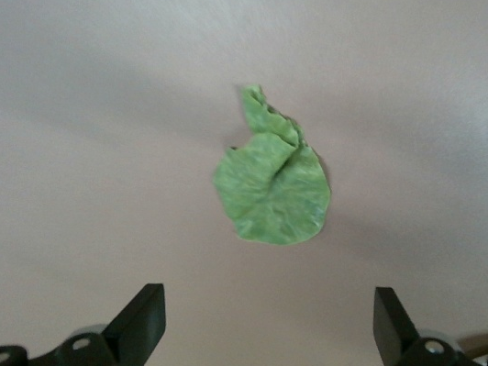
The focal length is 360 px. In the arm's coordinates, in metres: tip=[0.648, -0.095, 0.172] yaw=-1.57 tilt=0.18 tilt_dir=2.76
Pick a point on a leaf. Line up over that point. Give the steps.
Leaf: at (271, 180)
Where the gripper would land: (293, 191)
Offset right in the picture: about -0.019 m
Offset up in the picture: about 0.013 m
Picture right, in the arm's axes = (cos(yaw), sin(yaw)) = (cos(-1.57), sin(-1.57)) = (0.001, -1.000)
Picture up, in the arm's axes = (-sin(yaw), cos(yaw)) = (1.000, 0.001)
Move = offset right * picture right + offset up * picture up = -0.019 * (0.001, -1.000) + 0.013 * (1.000, 0.001) = (0.013, 0.019) m
Goal = tip + move = (0.648, -0.095) + (0.013, 0.019) = (0.661, -0.076) m
Distance to move = sqrt(0.013^2 + 0.019^2) = 0.023 m
Lined up before moving (within 0.02 m)? 0.023 >= 0.02, so no
